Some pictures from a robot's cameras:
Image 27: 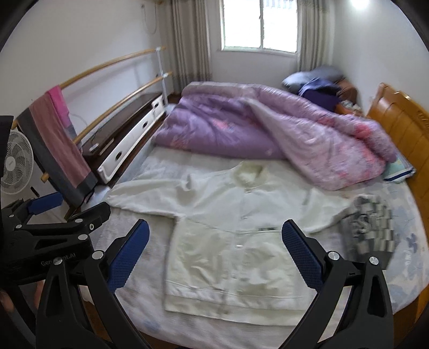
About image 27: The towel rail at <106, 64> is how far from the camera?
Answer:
Roughly 105 cm.
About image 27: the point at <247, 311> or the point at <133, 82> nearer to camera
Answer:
The point at <247, 311> is nearer.
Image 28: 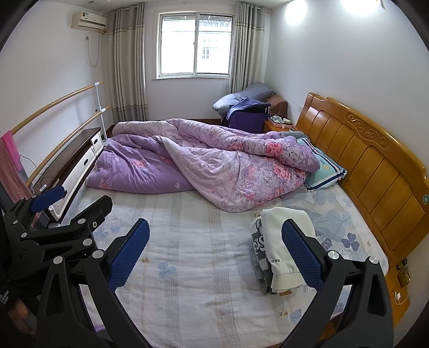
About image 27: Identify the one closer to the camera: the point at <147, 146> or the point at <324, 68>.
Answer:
the point at <147, 146>
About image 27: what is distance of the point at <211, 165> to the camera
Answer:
The point at <211, 165> sits about 83 cm away.
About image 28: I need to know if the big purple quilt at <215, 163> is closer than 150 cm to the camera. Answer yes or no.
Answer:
yes
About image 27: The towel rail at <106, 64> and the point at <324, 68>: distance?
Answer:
Around 303 cm.
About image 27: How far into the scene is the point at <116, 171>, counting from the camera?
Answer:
149 cm or so.
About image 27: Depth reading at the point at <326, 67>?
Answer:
Somewhere near 184 cm.
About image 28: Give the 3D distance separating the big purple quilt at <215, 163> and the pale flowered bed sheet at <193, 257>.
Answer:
I'd say 57 cm.
